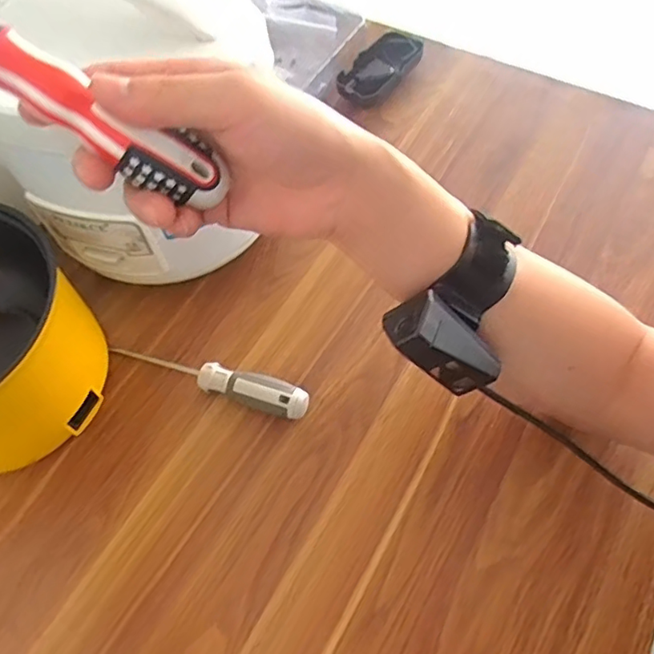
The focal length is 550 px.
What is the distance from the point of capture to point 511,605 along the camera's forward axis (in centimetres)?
36.3

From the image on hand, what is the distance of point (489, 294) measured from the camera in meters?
0.310

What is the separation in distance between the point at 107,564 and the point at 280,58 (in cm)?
58.3

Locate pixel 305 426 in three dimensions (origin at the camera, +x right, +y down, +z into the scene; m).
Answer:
(-0.016, 0.077, 0.424)

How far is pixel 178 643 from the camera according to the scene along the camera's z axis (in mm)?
357

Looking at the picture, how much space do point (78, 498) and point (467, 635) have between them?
288mm

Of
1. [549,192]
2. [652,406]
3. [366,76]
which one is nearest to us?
[652,406]

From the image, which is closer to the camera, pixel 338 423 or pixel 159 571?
pixel 159 571

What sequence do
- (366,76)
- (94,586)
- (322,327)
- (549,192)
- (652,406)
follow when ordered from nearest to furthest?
1. (652,406)
2. (94,586)
3. (322,327)
4. (549,192)
5. (366,76)

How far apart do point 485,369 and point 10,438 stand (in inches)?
12.97

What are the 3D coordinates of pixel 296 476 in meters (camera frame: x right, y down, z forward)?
(-0.022, 0.110, 0.404)

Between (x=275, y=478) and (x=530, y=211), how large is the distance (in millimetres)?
347

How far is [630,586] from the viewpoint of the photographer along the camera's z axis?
0.367 meters

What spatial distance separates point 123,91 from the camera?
23.1 cm

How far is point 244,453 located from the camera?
41.5 centimetres

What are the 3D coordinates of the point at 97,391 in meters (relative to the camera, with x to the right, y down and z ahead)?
(-0.179, 0.050, 0.428)

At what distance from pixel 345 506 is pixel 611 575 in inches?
7.29

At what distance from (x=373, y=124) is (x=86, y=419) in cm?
41.6

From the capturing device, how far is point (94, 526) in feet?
1.293

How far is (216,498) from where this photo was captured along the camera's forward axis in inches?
15.71

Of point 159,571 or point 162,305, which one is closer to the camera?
point 159,571

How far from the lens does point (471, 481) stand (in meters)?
0.400

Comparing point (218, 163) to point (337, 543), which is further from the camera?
point (337, 543)
